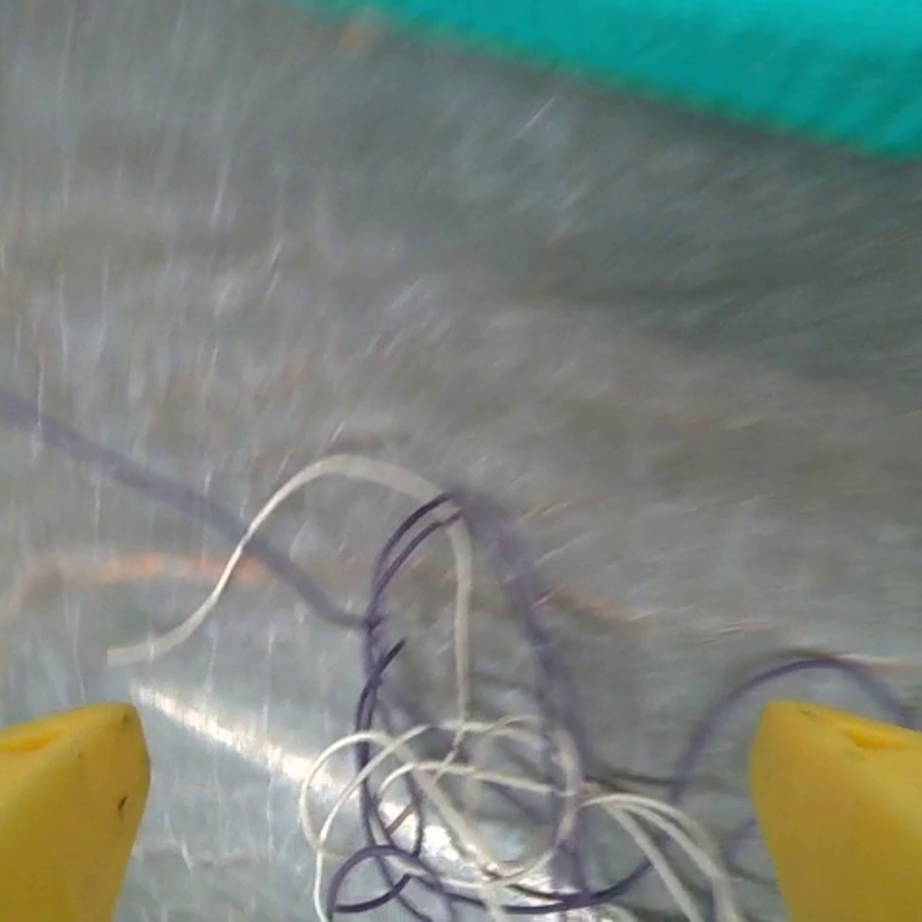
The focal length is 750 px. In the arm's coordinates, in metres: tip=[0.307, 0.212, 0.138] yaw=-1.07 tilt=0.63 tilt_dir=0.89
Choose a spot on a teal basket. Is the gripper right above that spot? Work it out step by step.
Teal basket: pixel (894, 77)
Going straight down, the gripper lands at: (557, 638)
Gap right in the picture ≈ 0.073 m
Gap up in the picture ≈ 0.111 m
Picture right, in the arm's axes = (cos(yaw), sin(yaw)) = (cos(-1.07), sin(-1.07)) = (0.480, -0.877)
Picture up, in the arm's axes = (-sin(yaw), cos(yaw)) = (0.877, 0.480)
Move = gap right × picture right + gap up × picture up = 0.073 × (0.480, -0.877) + 0.111 × (0.877, 0.480) = (0.132, -0.011) m
Goal = tip + move = (0.307, 0.212) + (0.132, -0.011) = (0.439, 0.201) m
Distance to move = √(0.132² + (-0.011)²) = 0.132 m
Lined up (within 0.02 m)? 0.132 ≥ 0.02, so no
